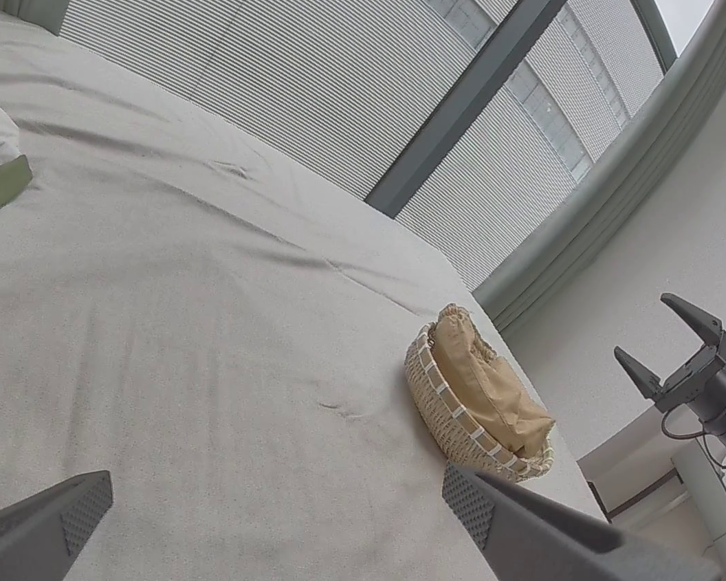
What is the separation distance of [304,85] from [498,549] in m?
1.33

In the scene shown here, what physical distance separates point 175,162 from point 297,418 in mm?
466

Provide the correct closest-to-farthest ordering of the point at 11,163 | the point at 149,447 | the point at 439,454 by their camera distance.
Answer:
the point at 149,447
the point at 11,163
the point at 439,454

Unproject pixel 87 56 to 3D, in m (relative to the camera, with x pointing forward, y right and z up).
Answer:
(0.652, -0.690, 0.648)

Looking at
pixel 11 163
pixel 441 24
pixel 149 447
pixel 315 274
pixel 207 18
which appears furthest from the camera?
pixel 441 24

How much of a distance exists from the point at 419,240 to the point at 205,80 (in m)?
0.97

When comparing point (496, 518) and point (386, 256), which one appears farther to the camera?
point (386, 256)

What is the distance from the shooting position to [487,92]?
123.4 centimetres

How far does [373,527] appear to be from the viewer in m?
0.29

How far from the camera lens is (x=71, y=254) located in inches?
10.25

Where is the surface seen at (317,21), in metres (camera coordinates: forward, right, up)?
(1.025, -0.104, 0.903)

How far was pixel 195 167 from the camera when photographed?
55.9 cm

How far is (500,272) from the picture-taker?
1.75 m

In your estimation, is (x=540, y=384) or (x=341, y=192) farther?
(x=540, y=384)

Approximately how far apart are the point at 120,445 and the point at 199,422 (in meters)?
0.07

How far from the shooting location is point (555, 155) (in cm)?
152.1

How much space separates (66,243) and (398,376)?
1.484ft

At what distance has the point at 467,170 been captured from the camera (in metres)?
1.45

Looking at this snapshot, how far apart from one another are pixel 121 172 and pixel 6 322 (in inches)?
11.87

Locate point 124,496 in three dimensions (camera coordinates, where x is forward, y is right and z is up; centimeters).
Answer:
(16.9, -14.4, -13.4)

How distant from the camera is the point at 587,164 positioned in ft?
5.26

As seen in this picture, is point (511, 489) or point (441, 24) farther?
point (441, 24)

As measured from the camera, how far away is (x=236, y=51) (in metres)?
0.98
